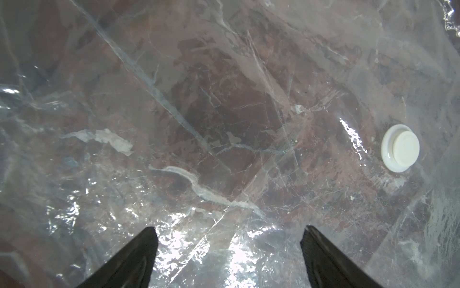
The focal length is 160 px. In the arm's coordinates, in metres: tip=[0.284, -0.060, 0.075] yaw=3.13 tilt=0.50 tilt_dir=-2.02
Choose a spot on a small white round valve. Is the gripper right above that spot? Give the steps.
Small white round valve: pixel (400, 142)
Going straight down, the gripper lands at: (213, 195)
Error right in the image ≈ 0.216 m
Error up in the image ≈ 0.048 m
Image right, in the arm's axes = (cos(yaw), sin(yaw)) = (cos(3.13), sin(3.13)) = (-1.000, 0.012)
Image up, in the arm's axes = (-sin(yaw), cos(yaw)) = (-0.012, -1.000)
Move = error right × image right + error up × image up = 0.216 × (-1.000, 0.012) + 0.048 × (-0.012, -1.000) = (-0.217, -0.045) m
Target = tip + move = (0.284, -0.060) + (-0.217, -0.045) = (0.067, -0.105) m
Distance to move = √((-0.217)² + (-0.045)²) = 0.222 m
Lined up (within 0.02 m)? 0.222 ≥ 0.02, so no
